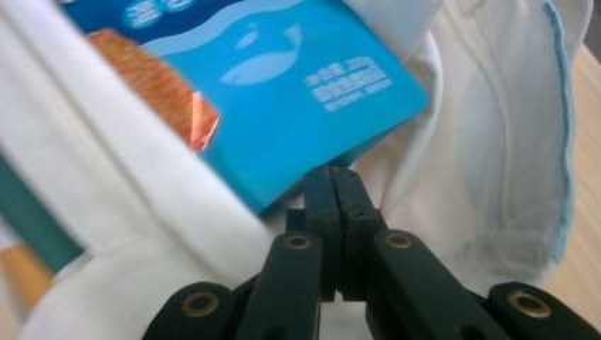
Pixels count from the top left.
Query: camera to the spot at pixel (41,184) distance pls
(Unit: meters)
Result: 0.102 m
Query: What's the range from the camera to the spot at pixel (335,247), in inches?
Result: 3.0 in
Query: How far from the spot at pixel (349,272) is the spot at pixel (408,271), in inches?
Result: 0.8 in
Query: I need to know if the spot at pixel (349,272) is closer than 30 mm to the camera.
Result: No
